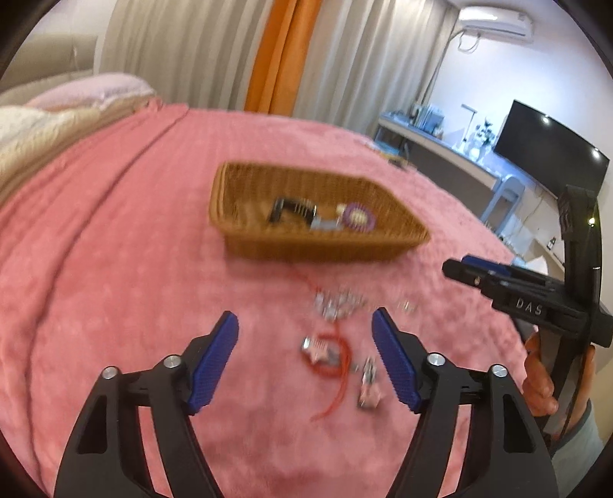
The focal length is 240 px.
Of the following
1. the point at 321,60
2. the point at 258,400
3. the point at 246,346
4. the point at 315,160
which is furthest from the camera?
the point at 321,60

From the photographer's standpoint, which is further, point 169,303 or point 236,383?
point 169,303

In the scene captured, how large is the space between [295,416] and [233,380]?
0.179 ft

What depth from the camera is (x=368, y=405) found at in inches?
6.09

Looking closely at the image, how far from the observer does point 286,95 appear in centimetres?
163.2

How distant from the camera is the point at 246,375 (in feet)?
0.53

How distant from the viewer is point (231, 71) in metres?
1.34

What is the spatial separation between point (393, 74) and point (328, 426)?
8.301 feet

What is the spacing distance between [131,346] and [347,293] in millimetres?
226

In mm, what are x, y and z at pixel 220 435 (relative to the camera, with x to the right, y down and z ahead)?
(-59, 124, 117)

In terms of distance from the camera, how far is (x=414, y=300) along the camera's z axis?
0.911 feet

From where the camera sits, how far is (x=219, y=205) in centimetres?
22.8

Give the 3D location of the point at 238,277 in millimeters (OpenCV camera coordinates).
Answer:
(-71, 25, 239)

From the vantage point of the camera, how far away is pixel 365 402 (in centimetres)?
15.4

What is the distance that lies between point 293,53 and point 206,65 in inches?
27.33

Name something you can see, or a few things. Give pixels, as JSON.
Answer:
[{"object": "red cord", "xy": [339, 371]}, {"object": "monitor", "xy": [552, 153]}]

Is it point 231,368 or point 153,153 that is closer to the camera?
point 231,368

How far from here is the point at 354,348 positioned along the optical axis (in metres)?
0.21
